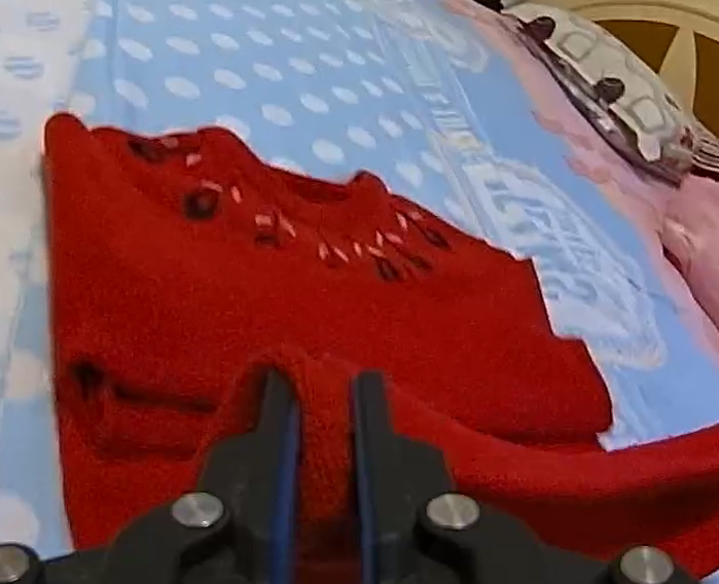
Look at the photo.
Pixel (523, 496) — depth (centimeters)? About 13.6 cm.
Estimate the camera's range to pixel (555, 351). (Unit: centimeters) About 46.2 cm.
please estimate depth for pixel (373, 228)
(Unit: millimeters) About 480 mm.
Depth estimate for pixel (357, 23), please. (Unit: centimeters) About 82.2 cm.
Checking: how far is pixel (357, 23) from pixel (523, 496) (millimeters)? About 807 mm.
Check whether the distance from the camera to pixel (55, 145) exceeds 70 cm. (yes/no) No.
